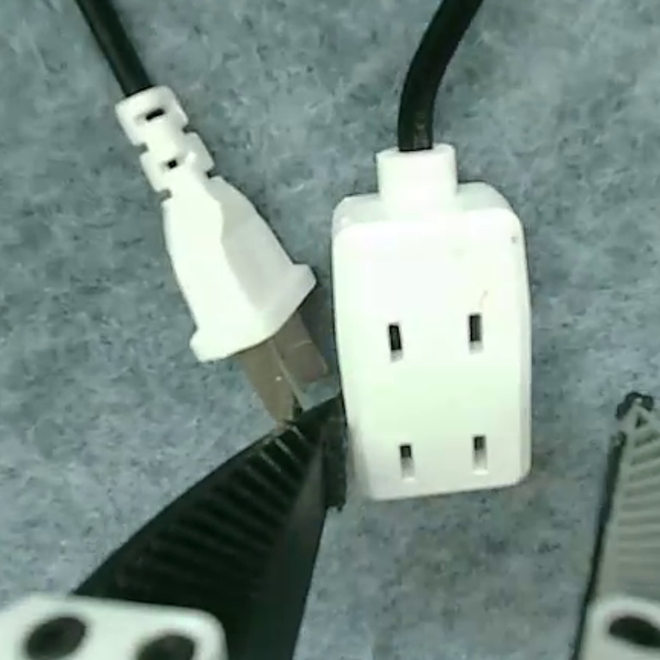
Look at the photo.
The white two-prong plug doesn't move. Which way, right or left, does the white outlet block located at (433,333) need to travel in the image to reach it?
left

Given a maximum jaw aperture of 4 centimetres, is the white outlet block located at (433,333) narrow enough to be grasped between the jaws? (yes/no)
yes

